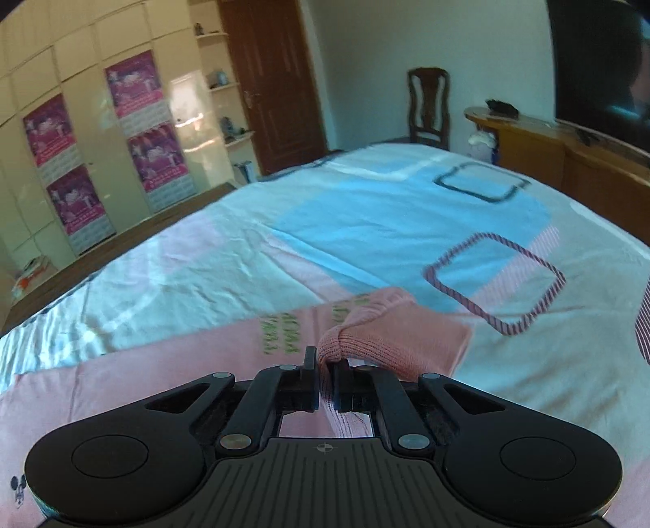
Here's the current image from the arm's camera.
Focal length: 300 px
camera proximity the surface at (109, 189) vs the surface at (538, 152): The surface at (538, 152).
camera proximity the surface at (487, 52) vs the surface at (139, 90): The surface at (487, 52).
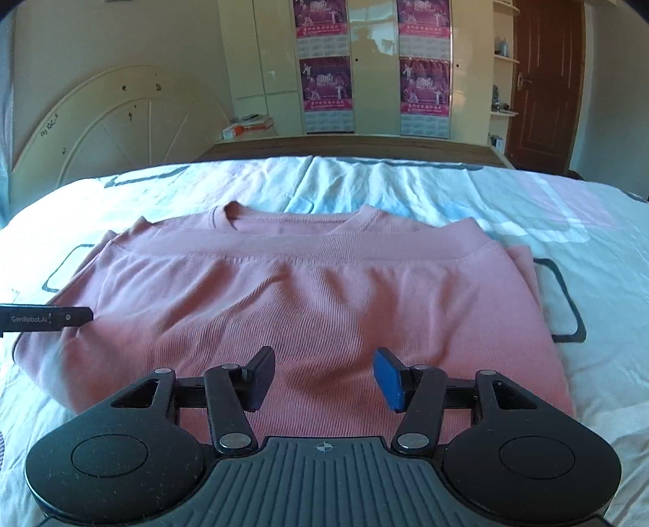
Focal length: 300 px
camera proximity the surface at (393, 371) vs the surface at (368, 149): The surface at (393, 371).
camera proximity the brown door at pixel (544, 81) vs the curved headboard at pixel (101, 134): The curved headboard.
